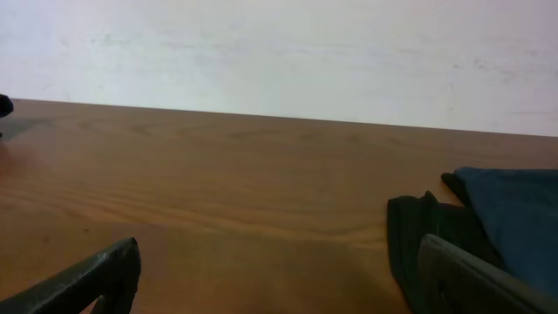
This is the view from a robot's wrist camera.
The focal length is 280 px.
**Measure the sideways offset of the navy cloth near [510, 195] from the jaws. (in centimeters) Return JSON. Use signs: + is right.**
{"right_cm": 29.0}

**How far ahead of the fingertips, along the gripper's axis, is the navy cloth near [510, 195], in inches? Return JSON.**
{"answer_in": 8.9}

